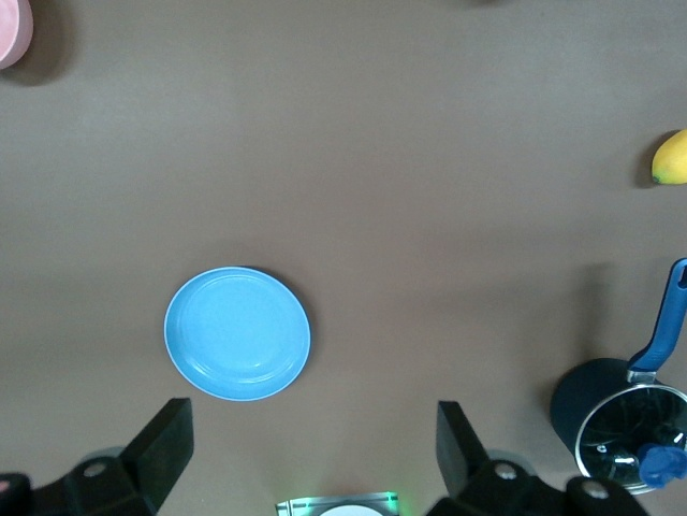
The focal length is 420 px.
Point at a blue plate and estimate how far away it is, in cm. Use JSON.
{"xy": [237, 328], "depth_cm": 58.1}
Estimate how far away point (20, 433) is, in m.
0.622
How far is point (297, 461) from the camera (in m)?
0.645
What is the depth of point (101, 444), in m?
0.630
